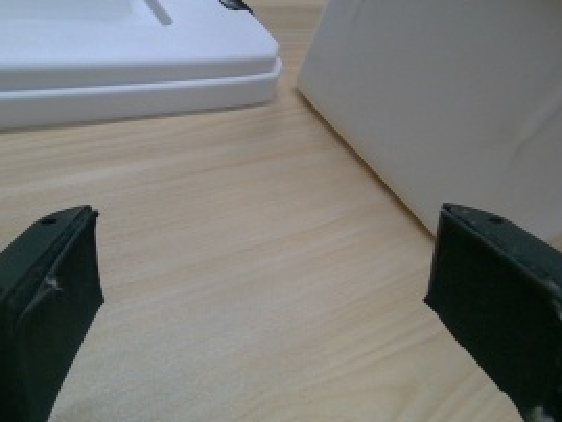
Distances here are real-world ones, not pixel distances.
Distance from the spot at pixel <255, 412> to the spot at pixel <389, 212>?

around 14 centimeters

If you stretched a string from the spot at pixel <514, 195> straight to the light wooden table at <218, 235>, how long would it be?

around 13 centimeters

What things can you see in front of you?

Light wooden surface, two white objects, dark gripper fingers.

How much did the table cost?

I can't tell from the photo.

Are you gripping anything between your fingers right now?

No, there is nothing held between my fingers.

